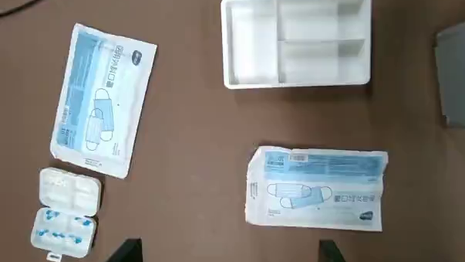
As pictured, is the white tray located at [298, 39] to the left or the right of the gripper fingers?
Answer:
right
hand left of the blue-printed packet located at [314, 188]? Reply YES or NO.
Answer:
YES
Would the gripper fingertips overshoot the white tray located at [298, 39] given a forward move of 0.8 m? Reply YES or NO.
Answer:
YES
